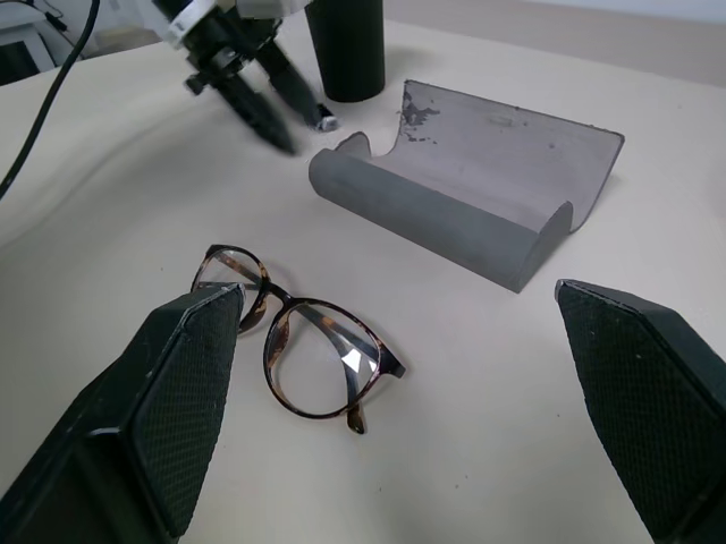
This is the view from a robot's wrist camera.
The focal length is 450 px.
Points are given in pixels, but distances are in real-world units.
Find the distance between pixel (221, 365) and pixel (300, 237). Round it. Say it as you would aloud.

nineteen centimetres

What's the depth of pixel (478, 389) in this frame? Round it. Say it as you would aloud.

nineteen centimetres

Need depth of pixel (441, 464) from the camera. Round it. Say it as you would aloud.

sixteen centimetres

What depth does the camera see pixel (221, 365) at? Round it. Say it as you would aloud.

nine centimetres

